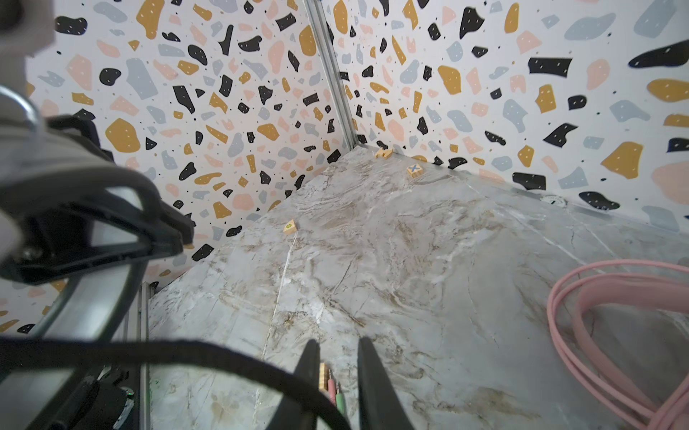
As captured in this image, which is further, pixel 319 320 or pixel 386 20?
pixel 386 20

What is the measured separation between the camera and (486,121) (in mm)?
474

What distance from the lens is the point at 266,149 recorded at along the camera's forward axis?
2.333ft

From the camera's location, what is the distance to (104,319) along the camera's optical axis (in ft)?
0.478

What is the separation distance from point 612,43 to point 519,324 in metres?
0.352

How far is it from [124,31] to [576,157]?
33.69 inches

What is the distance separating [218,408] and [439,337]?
13.24 inches

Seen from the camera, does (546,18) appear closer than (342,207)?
Yes

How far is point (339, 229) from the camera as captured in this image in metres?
0.546

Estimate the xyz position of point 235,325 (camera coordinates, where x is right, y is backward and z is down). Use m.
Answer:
(-0.193, -0.452, 0.197)

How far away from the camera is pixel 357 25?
0.581 meters

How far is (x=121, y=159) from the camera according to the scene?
0.537 m

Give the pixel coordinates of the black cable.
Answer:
(156, 349)

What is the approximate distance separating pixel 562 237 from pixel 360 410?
0.451 meters

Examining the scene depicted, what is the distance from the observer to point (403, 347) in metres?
0.335

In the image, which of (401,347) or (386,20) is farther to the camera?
(386,20)

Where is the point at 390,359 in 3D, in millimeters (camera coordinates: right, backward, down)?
(71, -330, 188)

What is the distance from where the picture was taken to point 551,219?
0.401 meters
